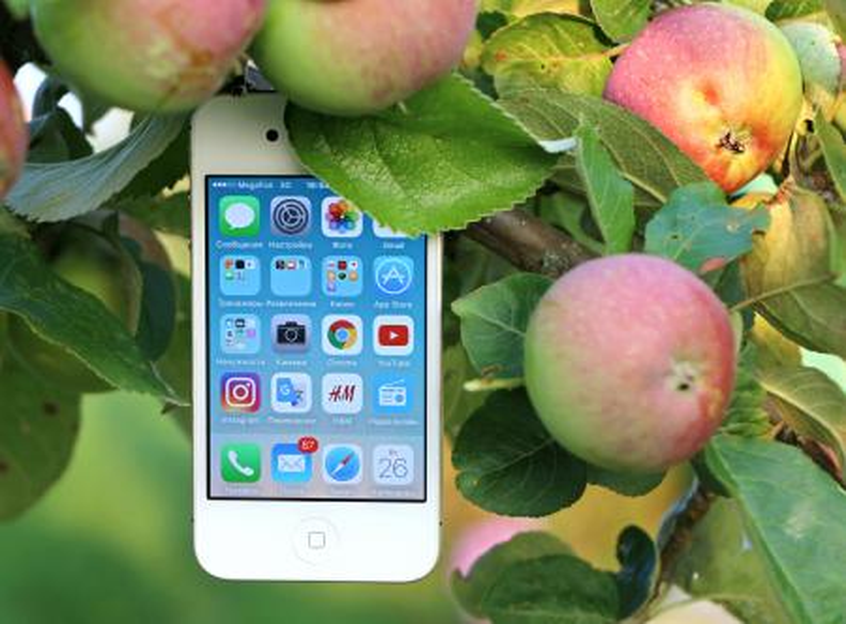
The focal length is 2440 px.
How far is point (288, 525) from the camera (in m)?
0.639
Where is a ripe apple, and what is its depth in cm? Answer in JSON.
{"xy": [630, 363], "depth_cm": 50.6}
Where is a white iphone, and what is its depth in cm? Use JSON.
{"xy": [305, 369], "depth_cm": 62.6}
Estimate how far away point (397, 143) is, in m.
0.562
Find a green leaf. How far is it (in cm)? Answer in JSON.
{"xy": [423, 158], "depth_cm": 56.3}
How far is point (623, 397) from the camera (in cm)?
50.6
